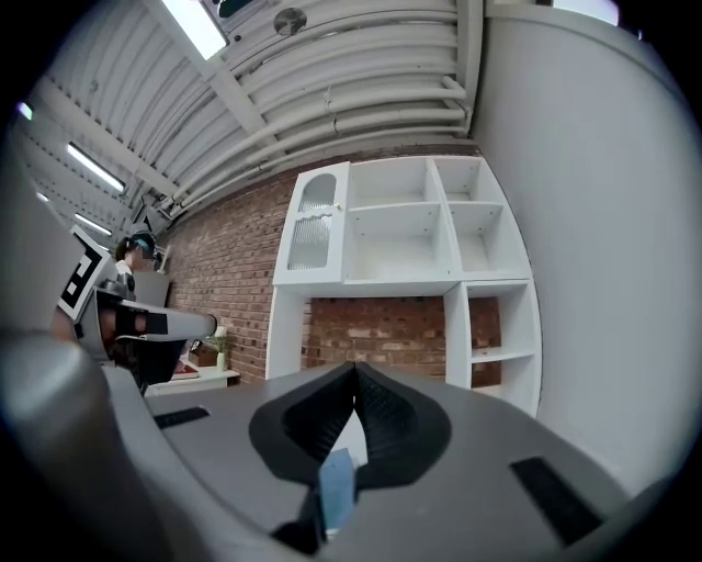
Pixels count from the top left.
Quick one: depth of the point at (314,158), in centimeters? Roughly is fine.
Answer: about 130 cm
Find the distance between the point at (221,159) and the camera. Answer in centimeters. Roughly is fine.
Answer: about 110 cm
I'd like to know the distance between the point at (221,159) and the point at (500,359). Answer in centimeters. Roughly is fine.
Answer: about 233 cm
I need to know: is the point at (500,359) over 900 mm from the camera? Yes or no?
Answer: no
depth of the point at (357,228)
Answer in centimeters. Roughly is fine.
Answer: about 77 cm
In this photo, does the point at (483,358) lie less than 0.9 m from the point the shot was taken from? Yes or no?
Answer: yes
